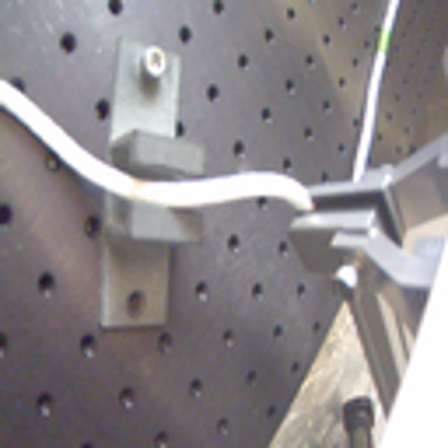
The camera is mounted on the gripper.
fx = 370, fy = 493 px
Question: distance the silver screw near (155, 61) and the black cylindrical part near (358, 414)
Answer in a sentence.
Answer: A straight line from the silver screw near (155, 61) to the black cylindrical part near (358, 414) would be 469 mm long.

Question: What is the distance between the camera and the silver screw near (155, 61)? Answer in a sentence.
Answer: From the look of it, the silver screw near (155, 61) is 149 mm from the camera.

